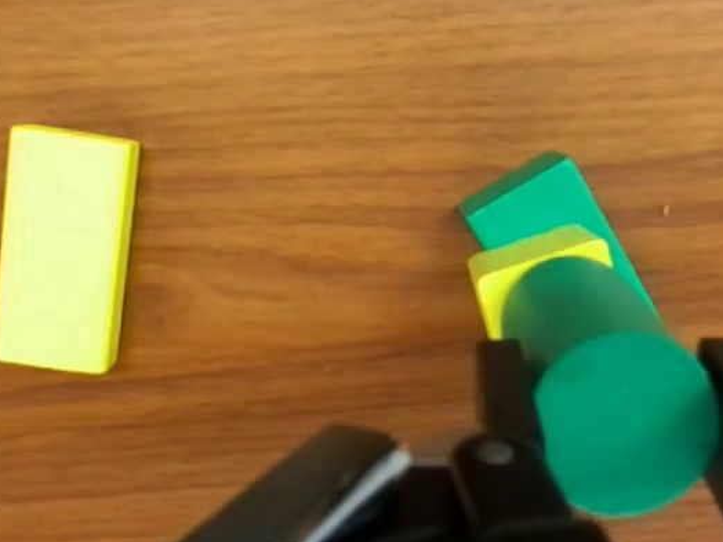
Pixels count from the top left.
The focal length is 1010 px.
* **the spot at (109, 382) depth (from camera):** 280 mm.
* **range to the green arch block at (553, 202):** 233 mm.
* **the spot at (152, 392) observed depth:** 279 mm.
* **the spot at (181, 523) z-depth:** 286 mm.
* **the spot at (324, 350) camera distance:** 275 mm.
* **depth to the spot at (220, 291):** 273 mm.
